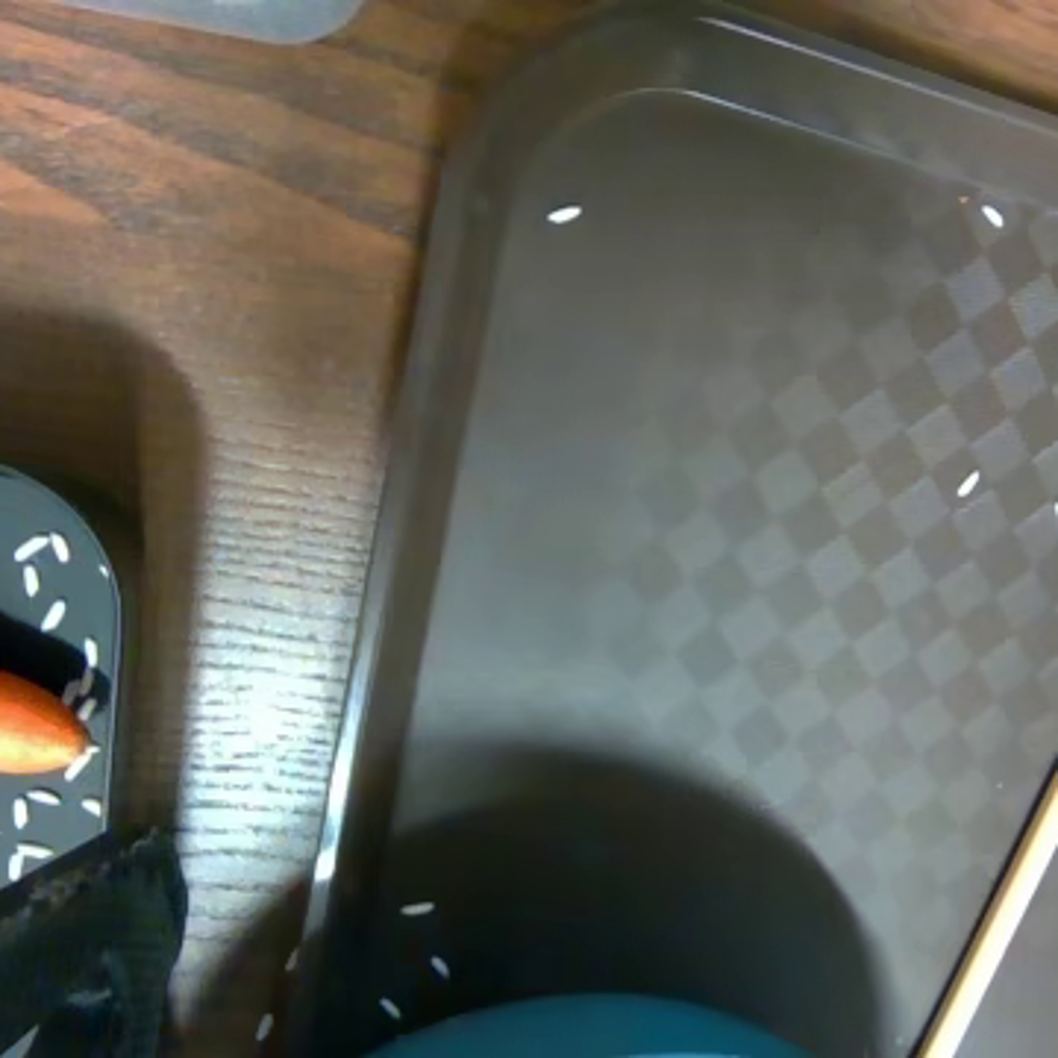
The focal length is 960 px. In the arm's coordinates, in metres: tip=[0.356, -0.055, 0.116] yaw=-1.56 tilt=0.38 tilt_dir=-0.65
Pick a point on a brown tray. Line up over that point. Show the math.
Brown tray: at (906, 383)
Going straight down, the gripper lands at: (500, 596)
Gap right in the image ≈ 0.096 m
Gap up in the image ≈ 0.047 m
Image right, in the arm's axes = (cos(yaw), sin(yaw)) = (cos(-1.56), sin(-1.56)) = (0.011, -1.000)
Image up, in the arm's axes = (-sin(yaw), cos(yaw)) = (1.000, 0.011)
Move = gap right · image right + gap up · image up = 0.096 · (0.011, -1.000) + 0.047 · (1.000, 0.011) = (0.048, -0.095) m
Goal = tip + move = (0.356, -0.055) + (0.048, -0.095) = (0.404, -0.150) m
Distance to move = √(0.048² + (-0.095)²) = 0.106 m
Lined up before the move (within 0.02 m)? 0.106 ≥ 0.02, so no
